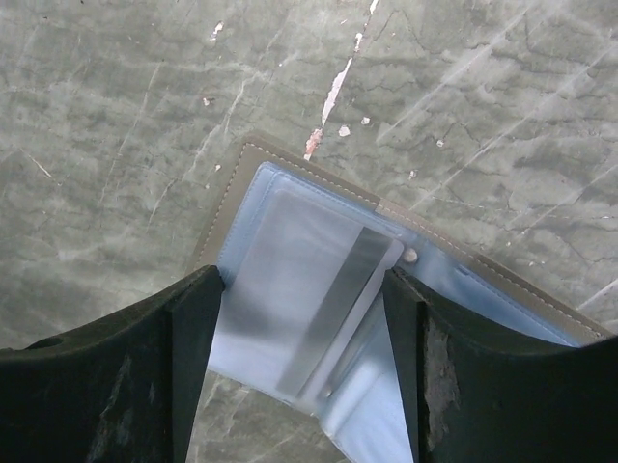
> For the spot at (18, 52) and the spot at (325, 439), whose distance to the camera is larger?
spot at (325, 439)
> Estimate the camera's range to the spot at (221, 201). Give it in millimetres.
157
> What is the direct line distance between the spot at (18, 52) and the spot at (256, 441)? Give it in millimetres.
203
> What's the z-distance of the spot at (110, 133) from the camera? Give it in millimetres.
153
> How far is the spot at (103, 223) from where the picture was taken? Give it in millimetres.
166
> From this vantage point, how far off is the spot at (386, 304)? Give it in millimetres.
152
